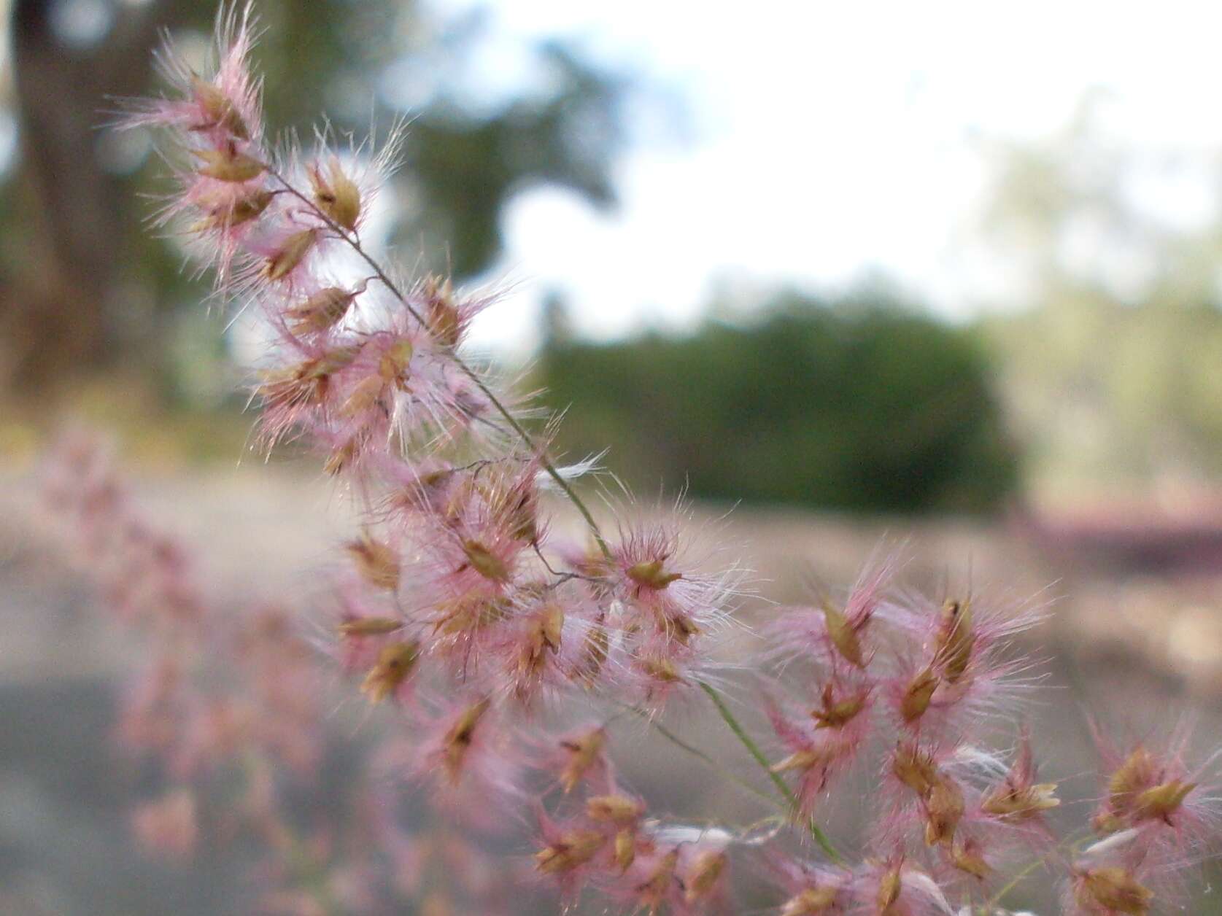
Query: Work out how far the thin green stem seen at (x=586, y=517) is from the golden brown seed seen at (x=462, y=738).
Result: about 1.7 centimeters
